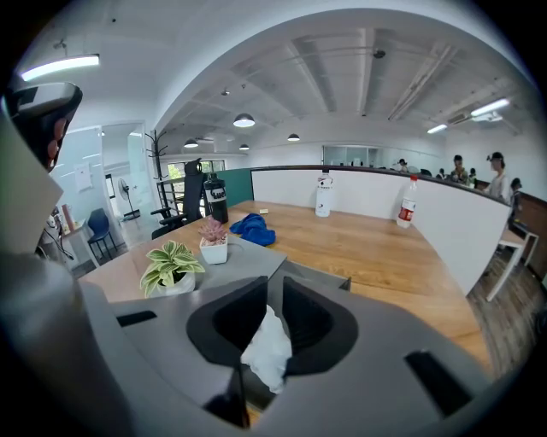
Find the distance between the spot at pixel <167, 139> and the camera. Roughly is fine. 3.9 metres
The spot at pixel <214, 144> and the spot at pixel <348, 212>: which of them is farther from the lens? The spot at pixel <214, 144>
Quick one: how much further out is the spot at pixel <170, 167> than the spot at pixel <346, 285>? Roughly is fine. 4.5 metres
Find the distance between the spot at pixel <176, 137> and the camera. Roughly is fine. 4.2 metres
How far away does the spot at pixel <374, 180> sit from the point where this was shot? Roughly is fine. 0.5 metres
